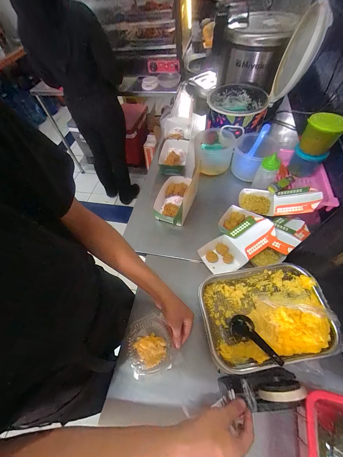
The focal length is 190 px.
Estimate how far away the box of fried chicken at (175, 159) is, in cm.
86.1
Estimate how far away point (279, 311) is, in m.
0.437
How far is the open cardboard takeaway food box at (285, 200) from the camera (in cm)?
66.6
